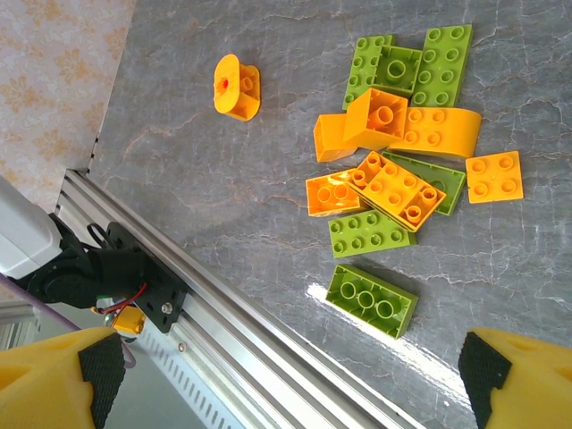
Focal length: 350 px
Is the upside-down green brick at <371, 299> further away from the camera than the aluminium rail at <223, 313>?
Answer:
no
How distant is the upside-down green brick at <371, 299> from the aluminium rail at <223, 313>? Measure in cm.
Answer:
I'd say 18.2 cm.
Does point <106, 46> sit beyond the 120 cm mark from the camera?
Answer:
no
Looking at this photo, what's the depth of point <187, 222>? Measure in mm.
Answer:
Depth: 431 mm.
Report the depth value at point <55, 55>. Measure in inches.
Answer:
Roughly 22.6 in.
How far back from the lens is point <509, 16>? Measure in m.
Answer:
Maybe 0.242 m.
